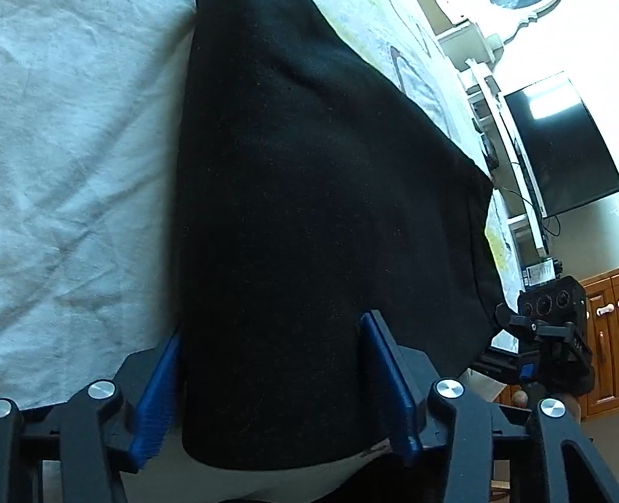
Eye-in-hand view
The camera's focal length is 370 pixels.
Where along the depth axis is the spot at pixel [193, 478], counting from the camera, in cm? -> 11.4
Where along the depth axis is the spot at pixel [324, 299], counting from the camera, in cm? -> 11.8
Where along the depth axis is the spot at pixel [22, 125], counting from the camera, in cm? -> 8.8
